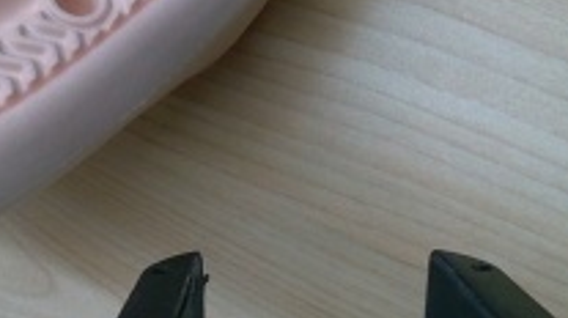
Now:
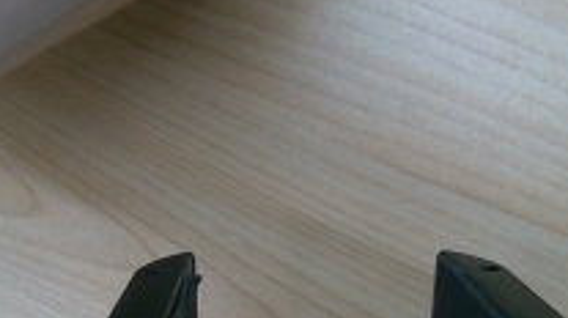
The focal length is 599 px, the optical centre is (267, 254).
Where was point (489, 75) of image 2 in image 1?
[472, 169]
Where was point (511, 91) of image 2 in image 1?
[493, 184]
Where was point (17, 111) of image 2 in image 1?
[37, 200]
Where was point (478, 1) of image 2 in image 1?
[461, 100]
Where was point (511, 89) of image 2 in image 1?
[493, 181]
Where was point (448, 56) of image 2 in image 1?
[434, 151]
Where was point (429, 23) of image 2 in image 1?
[416, 120]
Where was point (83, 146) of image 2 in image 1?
[97, 233]
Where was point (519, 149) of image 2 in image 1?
[501, 238]
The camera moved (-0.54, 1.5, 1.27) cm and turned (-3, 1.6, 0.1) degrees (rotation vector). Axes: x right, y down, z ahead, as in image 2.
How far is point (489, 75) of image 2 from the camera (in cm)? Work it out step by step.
Same point in image 1: (472, 169)
Lens distortion: small
Corrected for the turn = (472, 169) rotated by (3, -1.6, -0.1) degrees = (455, 137)
Shift in y = 137 - 75 = 62 px
Pixels from centre = 137 - 254 = -117 px
Depth = (focal length · move down - pixels from centre · move ahead) / shift = (599 · 1.5 - (-117) · 1.27) / 62 = (898.5 - (-148.59)) / 62 = 1047.09 / 62 = 16.9 cm
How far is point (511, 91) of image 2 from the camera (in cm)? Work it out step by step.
Same point in image 1: (493, 184)
Lens distortion: small
Corrected for the turn = (493, 184) rotated by (3, -1.6, -0.1) degrees = (476, 152)
Shift in y = 152 - 91 = 61 px
Pixels from centre = 152 - 254 = -102 px
Depth = (focal length · move down - pixels from centre · move ahead) / shift = (599 · 1.5 - (-102) · 1.27) / 61 = (898.5 - (-129.54)) / 61 = 1028.04 / 61 = 16.9 cm
